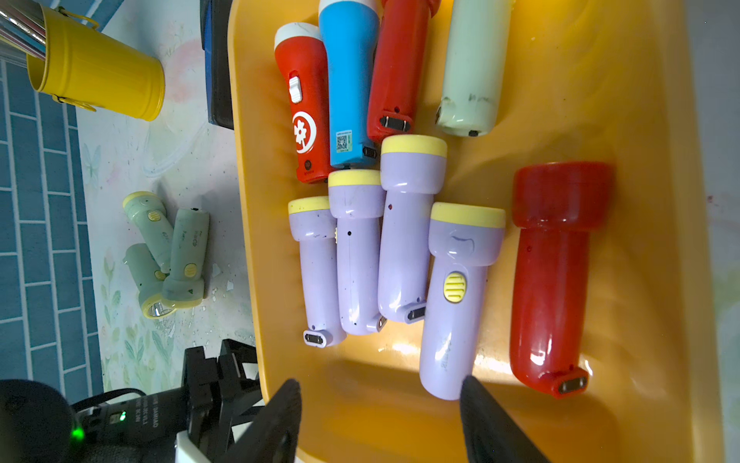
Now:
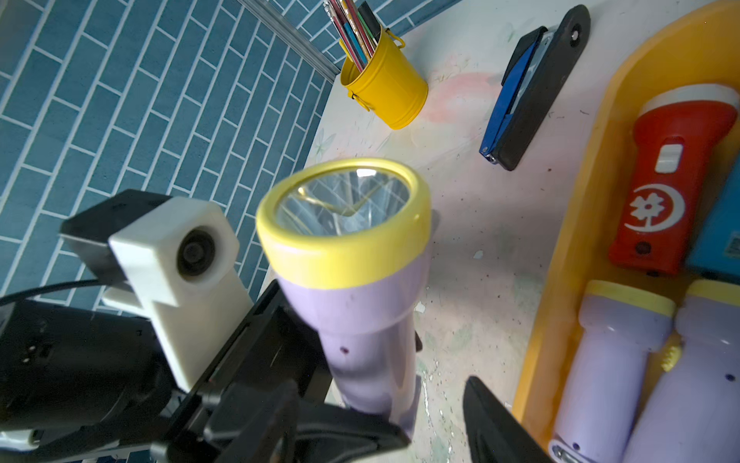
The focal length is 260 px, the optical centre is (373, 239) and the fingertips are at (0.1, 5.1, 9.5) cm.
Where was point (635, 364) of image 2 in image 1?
[324, 250]
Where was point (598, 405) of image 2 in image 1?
[316, 290]
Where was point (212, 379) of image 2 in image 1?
out of view
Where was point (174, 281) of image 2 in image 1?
out of view
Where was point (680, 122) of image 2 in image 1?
[289, 58]
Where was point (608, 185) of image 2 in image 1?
[280, 125]
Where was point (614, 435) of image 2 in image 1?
[330, 303]
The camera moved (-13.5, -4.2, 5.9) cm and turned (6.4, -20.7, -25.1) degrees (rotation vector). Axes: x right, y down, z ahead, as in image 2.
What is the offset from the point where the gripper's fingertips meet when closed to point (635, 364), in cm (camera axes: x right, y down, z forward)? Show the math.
Match in image 1: (324, 250)
Lens distortion: small
With the camera's turn undone = (324, 250) rotated by (-6.4, 20.7, 25.1) degrees = (410, 277)
Disparity in x = 410 - 635 = -225 px
Pixels from centre = 410 - 373 = 37 px
Depth = (focal length * move right - pixels from centre * move ahead) / disparity = (260 * (-13.5) - 37 * 5.9) / (-225) = (-3510 - 218.3) / (-225) = -3728.3 / (-225) = 16.6 cm
Right of the camera ~ 16.8 cm
Down from the camera ~ 7.4 cm
Offset = (right, down, depth) - fingertips = (16.8, 7.4, 16.6) - (0.1, 5.1, 9.5) = (16.7, 2.3, 7.1) cm
Would the fingertips close on that exact spot? no
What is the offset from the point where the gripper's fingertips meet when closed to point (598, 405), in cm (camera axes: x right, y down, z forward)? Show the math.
Match in image 1: (316, 290)
Lens distortion: small
With the camera's turn undone = (316, 290) rotated by (-6.4, 20.7, 25.1) degrees = (385, 310)
Disparity in x = 385 - 598 = -213 px
Pixels from centre = 385 - 373 = 12 px
Depth = (focal length * move right - pixels from centre * move ahead) / disparity = (260 * (-13.5) - 12 * 5.9) / (-213) = (-3510 - 70.8) / (-213) = -3580.8 / (-213) = 16.8 cm
Right of the camera ~ 14.6 cm
Down from the camera ~ 10.0 cm
Offset = (right, down, depth) - fingertips = (14.6, 10.0, 16.8) - (0.1, 5.1, 9.5) = (14.5, 4.9, 7.3) cm
Would the fingertips close on that exact spot? no
